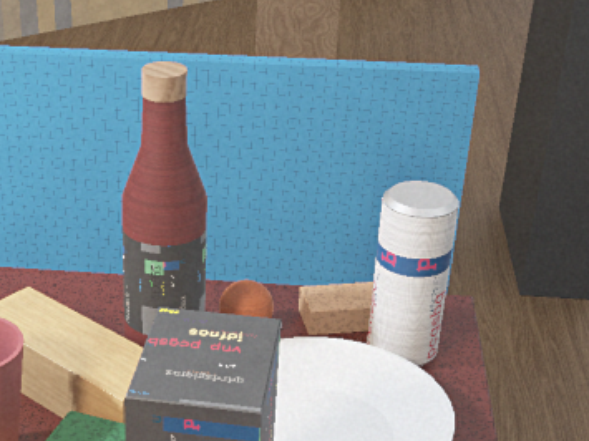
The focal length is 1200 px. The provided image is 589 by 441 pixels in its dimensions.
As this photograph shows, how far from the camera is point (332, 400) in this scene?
2.838 feet

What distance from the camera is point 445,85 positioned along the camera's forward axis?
3.827 ft

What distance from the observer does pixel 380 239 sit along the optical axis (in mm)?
881

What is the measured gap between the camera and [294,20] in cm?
273.4

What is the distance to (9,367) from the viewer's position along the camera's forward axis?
0.727 metres

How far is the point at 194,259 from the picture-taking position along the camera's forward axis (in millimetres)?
844
